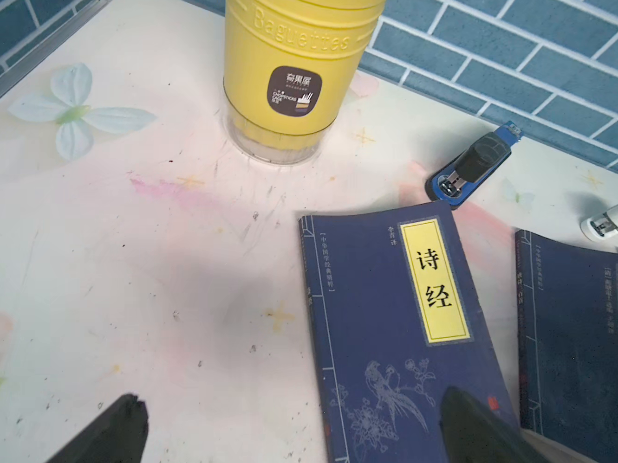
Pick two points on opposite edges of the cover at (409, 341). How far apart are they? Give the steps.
Physical size ≈ 12.9 cm
Opposite edges: (315, 354), (487, 332)
Size in the image = √((487 - 315)² + (354 - 332)²) = 173 px
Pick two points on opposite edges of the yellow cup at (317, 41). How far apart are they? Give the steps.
Physical size ≈ 10.3 cm
Opposite edges: (226, 40), (368, 43)
Size in the image = √((368 - 226)² + (43 - 40)²) = 142 px
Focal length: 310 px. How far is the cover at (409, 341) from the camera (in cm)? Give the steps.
Distance from the camera = focal length · physical size / size in the image = 310 · 12.9 / 173 = 23.1 cm
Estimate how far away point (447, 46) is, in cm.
39.8
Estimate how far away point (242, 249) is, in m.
0.26
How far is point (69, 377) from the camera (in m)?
0.19
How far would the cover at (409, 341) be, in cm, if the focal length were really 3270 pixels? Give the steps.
Distance from the camera = focal length · physical size / size in the image = 3270 · 12.9 / 173 = 243.8 cm
